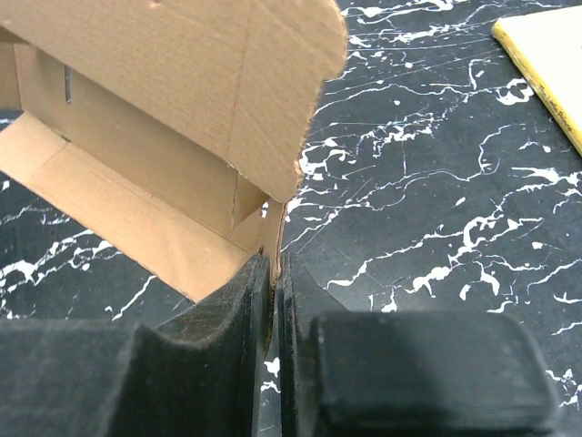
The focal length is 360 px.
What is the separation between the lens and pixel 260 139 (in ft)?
0.404

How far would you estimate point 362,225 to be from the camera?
0.836ft

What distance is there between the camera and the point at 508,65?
32.8cm

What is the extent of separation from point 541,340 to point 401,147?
163 mm

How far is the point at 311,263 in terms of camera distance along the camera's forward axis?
0.796 feet

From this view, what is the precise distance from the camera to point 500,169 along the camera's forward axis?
27.7 cm

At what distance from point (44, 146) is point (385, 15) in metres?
0.332

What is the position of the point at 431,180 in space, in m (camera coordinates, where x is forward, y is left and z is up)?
(0.272, -0.107, 0.031)

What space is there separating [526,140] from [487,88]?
6.0cm

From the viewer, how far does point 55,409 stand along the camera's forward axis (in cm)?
3.0

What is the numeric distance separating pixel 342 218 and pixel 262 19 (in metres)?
0.171

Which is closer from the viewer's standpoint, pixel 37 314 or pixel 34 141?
pixel 37 314

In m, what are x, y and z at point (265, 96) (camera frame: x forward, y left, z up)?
(0.112, 0.008, 0.039)

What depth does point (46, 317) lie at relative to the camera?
22.4cm

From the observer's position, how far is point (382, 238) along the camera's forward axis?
25.1 centimetres

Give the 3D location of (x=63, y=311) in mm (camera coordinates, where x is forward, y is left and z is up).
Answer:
(226, 146, -57)

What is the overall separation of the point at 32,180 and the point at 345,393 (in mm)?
312

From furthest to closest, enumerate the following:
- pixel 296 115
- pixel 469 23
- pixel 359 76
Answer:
pixel 469 23, pixel 359 76, pixel 296 115

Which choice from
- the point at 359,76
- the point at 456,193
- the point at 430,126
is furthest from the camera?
the point at 359,76

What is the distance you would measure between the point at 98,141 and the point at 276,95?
0.210 metres

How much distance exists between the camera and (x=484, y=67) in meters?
0.326

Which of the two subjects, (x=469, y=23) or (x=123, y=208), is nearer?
(x=123, y=208)

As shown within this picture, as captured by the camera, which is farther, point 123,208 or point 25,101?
point 25,101
